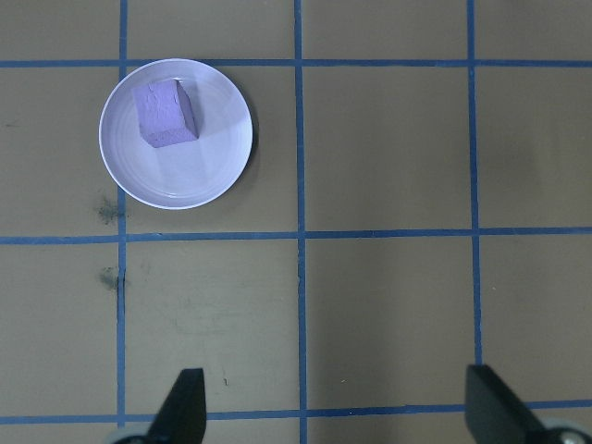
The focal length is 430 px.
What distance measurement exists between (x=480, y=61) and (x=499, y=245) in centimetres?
26.1

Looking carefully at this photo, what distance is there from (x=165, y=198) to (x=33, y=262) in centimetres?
19.6

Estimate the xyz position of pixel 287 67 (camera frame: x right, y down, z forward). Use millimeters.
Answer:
(-20, -210, 594)

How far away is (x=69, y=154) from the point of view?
1.897 ft

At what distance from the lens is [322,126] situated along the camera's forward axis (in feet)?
1.94

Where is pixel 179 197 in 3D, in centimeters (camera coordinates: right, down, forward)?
(-16.2, -2.9, 57.1)

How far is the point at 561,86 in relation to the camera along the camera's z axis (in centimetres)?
60.6

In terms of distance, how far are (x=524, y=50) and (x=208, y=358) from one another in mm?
615

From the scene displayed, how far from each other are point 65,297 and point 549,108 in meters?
0.72

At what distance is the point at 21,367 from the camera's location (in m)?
0.56

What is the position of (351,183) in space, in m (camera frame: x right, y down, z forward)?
(0.070, -0.049, 0.589)

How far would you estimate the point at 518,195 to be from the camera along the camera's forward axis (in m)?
0.60

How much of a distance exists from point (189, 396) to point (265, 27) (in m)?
0.57

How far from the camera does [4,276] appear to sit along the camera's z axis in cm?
56.7

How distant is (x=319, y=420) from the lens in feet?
1.88

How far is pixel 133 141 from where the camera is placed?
22.60 inches

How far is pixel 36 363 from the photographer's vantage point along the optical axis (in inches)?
22.18

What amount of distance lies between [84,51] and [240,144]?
25.4cm
